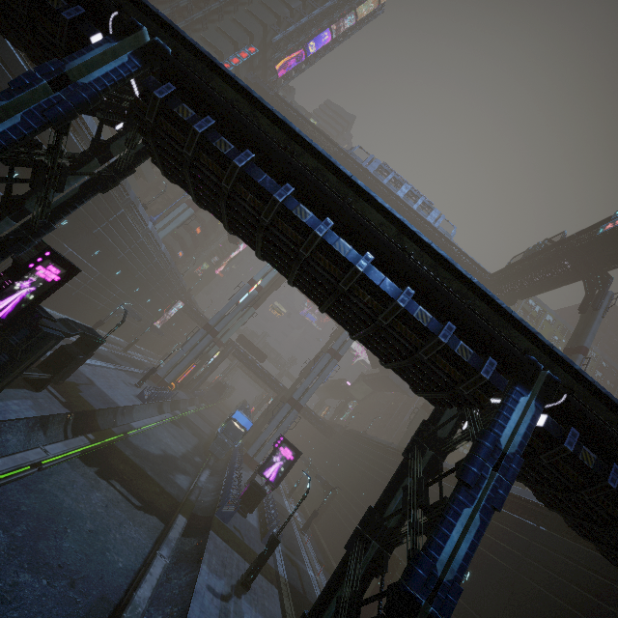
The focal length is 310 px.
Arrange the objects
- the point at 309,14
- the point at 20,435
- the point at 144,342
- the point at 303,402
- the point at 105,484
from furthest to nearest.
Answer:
1. the point at 144,342
2. the point at 309,14
3. the point at 303,402
4. the point at 105,484
5. the point at 20,435

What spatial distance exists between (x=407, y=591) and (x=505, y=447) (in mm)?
3748

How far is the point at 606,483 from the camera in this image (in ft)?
24.3

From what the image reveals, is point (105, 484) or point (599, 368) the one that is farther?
point (599, 368)

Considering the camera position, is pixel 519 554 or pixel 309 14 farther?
pixel 309 14

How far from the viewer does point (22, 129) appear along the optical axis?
700cm

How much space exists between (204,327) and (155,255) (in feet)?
38.7

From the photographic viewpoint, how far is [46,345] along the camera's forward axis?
13.3 metres

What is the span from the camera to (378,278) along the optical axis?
25.4 ft

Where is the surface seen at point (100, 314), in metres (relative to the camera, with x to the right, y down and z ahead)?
(-27.48, 0.70, 40.81)

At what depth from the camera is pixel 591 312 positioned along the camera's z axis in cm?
3375

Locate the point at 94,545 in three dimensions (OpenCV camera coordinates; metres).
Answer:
(-8.26, 9.08, 11.88)

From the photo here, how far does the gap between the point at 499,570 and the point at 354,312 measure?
67.6ft

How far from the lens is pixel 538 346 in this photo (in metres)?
7.60

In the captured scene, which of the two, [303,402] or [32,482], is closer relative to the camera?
[32,482]

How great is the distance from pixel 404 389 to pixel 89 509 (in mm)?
53122

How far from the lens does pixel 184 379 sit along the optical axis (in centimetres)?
5028

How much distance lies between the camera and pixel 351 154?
156 ft

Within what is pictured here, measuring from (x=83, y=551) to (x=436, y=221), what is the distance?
50.6 metres

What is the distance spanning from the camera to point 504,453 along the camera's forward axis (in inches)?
284

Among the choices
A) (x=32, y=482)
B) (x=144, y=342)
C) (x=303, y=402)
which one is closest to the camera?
(x=32, y=482)

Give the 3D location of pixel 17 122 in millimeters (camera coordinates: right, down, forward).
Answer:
(-6588, -4228, 6992)

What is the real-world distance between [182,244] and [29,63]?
49705 mm
